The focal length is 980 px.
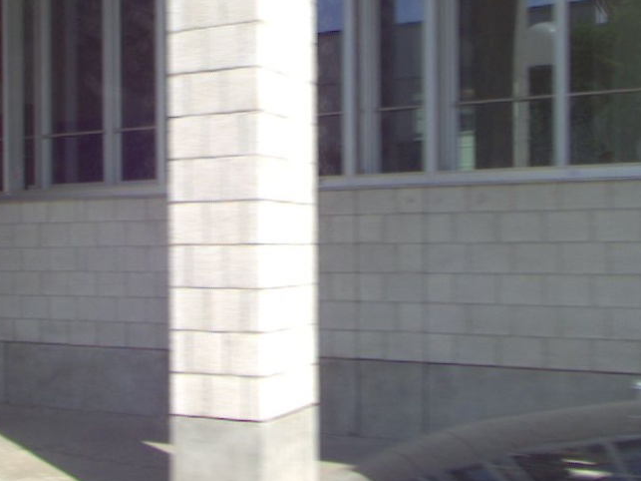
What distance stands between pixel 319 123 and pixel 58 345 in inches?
162

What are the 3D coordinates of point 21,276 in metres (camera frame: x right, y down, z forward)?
(-2.63, 0.31, 8.33)

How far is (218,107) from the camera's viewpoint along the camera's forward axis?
4.63m

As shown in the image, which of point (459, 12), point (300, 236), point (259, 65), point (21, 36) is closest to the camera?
point (259, 65)

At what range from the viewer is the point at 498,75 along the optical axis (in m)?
9.77

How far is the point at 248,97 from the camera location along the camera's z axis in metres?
4.57

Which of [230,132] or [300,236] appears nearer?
[230,132]

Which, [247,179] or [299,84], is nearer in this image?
[247,179]

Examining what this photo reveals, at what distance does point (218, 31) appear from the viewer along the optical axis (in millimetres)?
4636

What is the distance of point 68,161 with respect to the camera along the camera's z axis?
9686 mm

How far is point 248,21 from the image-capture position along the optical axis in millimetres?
4566

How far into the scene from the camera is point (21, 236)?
8.32m

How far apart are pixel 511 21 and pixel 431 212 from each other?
3.55 metres

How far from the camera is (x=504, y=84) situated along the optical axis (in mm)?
9764

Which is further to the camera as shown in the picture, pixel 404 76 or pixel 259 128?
pixel 404 76

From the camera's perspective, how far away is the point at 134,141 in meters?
9.41

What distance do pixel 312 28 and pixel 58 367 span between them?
4.35 metres

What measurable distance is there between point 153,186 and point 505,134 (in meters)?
3.71

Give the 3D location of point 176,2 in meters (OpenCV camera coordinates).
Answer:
(-0.71, -1.12, 4.74)

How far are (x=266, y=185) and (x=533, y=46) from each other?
11.2 m

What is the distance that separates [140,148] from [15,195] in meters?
1.48

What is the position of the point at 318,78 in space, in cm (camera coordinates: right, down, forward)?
(-2, -80, 509)

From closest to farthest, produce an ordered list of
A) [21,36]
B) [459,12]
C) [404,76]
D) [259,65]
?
[259,65] < [459,12] < [21,36] < [404,76]
